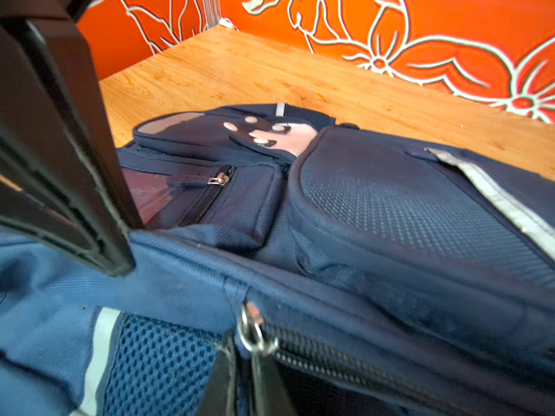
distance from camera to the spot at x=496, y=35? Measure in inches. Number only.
16.2
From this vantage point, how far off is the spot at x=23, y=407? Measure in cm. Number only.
10.0
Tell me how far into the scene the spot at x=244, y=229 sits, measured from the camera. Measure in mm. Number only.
122
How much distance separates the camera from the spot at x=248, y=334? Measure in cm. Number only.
7.3
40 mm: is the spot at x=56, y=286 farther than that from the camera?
yes
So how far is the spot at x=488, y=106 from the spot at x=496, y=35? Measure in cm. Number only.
9.6
